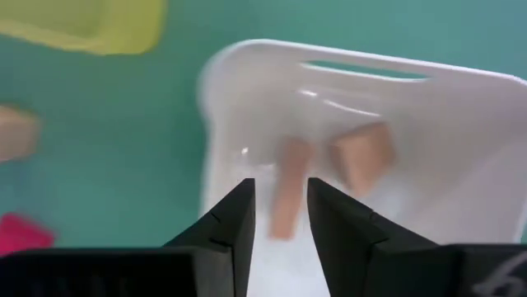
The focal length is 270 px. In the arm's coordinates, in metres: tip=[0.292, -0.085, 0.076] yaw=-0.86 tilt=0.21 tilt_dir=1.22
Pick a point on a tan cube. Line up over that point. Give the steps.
Tan cube: pixel (362, 157)
Spot straight below the gripper: (288, 161)
Error right in the picture: about 0.043 m
Error up in the picture: about 0.005 m
Picture right, in the arm's axes = (cos(yaw), sin(yaw)) = (cos(-0.86), sin(-0.86)) = (0.652, -0.758)
Picture up, in the arm's axes = (-sin(yaw), cos(yaw)) = (0.758, 0.652)
Move = error right * picture right + error up * picture up = 0.043 * (0.652, -0.758) + 0.005 * (0.758, 0.652) = (0.032, -0.029) m
Goal = tip + move = (0.292, -0.085) + (0.032, -0.029) = (0.324, -0.114) m
Length of the move = sqrt(0.032^2 + (-0.029)^2) = 0.043 m
Lined up already (within 0.02 m)? 0.043 >= 0.02, so no
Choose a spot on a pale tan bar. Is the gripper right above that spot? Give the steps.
Pale tan bar: pixel (287, 194)
Spot straight below the gripper: (288, 161)
Error right in the picture: about 0.000 m
Error up in the picture: about -0.021 m
Picture right, in the arm's axes = (cos(yaw), sin(yaw)) = (cos(-0.86), sin(-0.86)) = (0.652, -0.758)
Picture up, in the arm's axes = (-sin(yaw), cos(yaw)) = (0.758, 0.652)
Move = error right * picture right + error up * picture up = 0.000 * (0.652, -0.758) + (-0.021) * (0.758, 0.652) = (-0.016, -0.014) m
Goal = tip + move = (0.292, -0.085) + (-0.016, -0.014) = (0.276, -0.099) m
Length of the move = sqrt((-0.016)^2 + (-0.014)^2) = 0.021 m
Lined up (within 0.02 m)? 0.021 >= 0.02, so no
